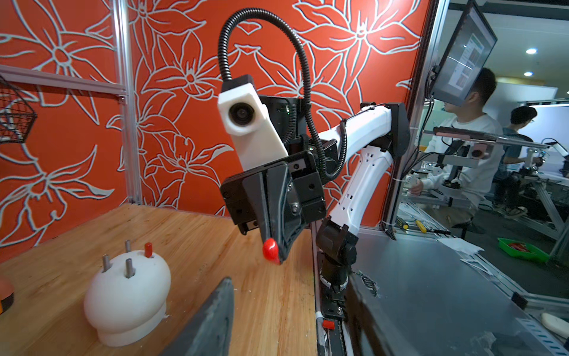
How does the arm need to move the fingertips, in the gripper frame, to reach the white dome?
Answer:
Left 25.3 centimeters / down 21.6 centimeters / forward 12.6 centimeters
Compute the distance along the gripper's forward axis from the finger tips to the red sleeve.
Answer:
Approximately 19.4 centimeters
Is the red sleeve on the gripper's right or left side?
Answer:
Left
